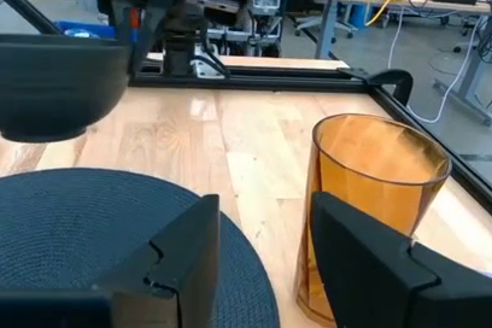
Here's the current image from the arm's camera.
Should the hand be moved left or right to match up with the amber cup? -> Should be right.
How far away along the pointing direction is the amber cup from the gripper fingertips in cm? -> 17.2 centimeters or so.
